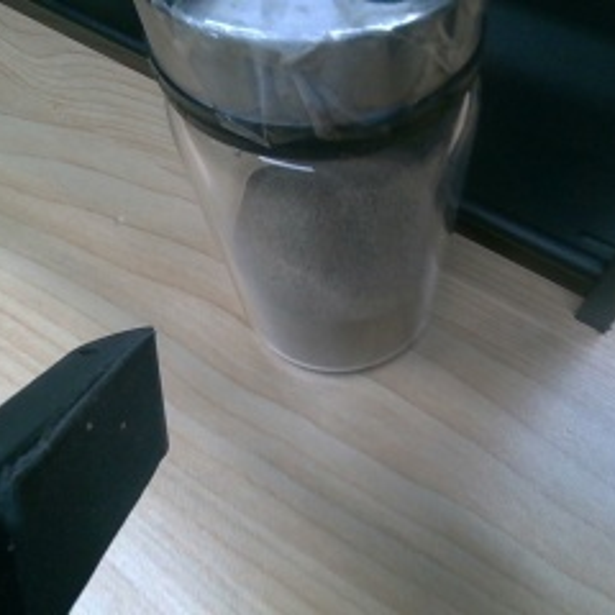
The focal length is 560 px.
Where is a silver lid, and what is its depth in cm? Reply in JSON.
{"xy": [316, 65], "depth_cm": 7.2}
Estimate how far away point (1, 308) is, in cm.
17.2
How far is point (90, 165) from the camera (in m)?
0.199
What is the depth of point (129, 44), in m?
0.213
